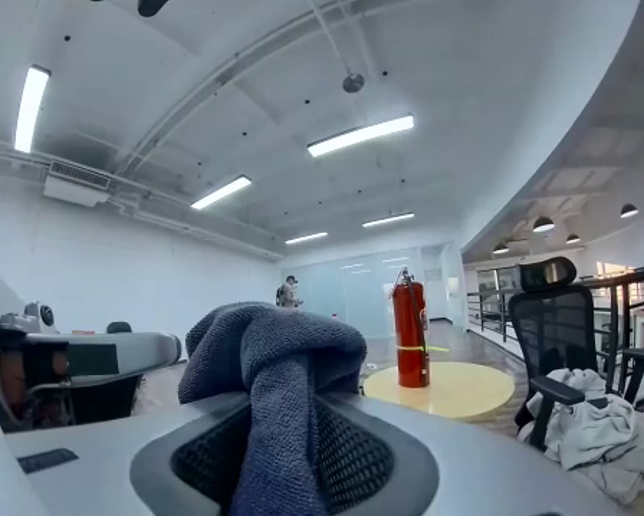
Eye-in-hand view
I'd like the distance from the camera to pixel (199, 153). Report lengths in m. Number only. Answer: 3.185
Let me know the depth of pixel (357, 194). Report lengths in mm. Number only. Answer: 5640
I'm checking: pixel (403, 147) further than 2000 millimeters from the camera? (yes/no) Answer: Yes.
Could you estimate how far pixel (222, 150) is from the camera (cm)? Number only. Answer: 328.7
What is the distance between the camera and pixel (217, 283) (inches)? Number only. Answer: 192.3
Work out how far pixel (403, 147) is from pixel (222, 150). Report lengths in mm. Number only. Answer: 3235
